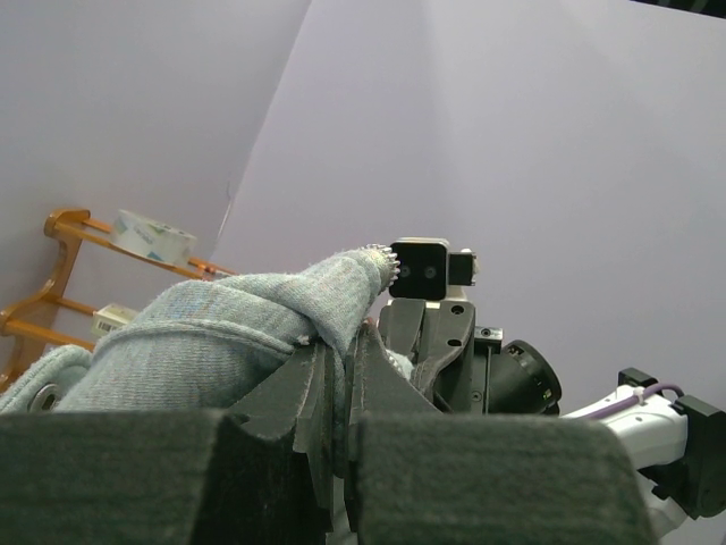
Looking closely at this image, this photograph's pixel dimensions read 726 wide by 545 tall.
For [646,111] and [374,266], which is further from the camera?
[646,111]

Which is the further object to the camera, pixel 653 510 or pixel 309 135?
pixel 309 135

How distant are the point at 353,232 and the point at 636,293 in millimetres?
503

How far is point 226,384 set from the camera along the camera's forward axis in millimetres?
107

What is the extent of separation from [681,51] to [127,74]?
0.85 metres

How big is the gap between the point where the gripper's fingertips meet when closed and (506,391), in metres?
0.21

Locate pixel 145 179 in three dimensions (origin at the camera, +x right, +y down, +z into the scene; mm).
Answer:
(-380, -168, 758)

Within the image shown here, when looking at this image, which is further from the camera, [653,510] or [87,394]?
[653,510]

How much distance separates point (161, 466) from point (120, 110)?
782mm

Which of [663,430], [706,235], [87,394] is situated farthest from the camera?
[706,235]

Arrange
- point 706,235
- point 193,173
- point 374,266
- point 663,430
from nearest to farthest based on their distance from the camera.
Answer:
1. point 374,266
2. point 663,430
3. point 706,235
4. point 193,173

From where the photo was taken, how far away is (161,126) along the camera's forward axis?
2.434ft

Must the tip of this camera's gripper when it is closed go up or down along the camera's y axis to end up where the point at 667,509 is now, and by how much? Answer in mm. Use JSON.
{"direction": "down", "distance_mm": 200}

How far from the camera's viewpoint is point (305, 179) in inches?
36.03

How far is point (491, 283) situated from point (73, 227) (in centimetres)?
65.4

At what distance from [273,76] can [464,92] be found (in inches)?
15.91

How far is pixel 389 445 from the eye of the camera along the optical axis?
33mm

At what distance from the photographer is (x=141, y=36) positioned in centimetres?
65.1

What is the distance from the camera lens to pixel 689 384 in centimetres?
67.9

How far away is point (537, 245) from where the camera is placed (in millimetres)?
759

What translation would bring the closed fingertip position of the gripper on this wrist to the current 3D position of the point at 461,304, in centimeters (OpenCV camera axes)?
(6.5, -0.2, 12.5)

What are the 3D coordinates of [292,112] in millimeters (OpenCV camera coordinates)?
(-157, -346, 928)

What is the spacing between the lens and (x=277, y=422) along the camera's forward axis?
2.73 inches

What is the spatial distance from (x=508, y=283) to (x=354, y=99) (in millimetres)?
467

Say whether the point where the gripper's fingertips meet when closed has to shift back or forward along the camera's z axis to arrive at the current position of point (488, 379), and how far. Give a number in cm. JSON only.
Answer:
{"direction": "forward", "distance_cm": 12.0}

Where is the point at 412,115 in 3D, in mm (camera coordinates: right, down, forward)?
(86, -308, 839)

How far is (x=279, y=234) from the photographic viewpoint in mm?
933
